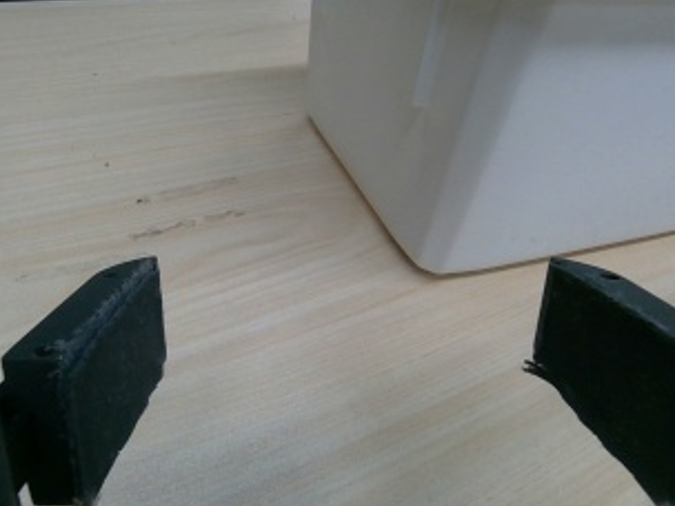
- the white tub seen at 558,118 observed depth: 6.8 in
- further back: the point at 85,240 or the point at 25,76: the point at 25,76
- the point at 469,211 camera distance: 7.6 in
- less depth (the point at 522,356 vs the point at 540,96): the point at 540,96
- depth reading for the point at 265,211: 9.4 in
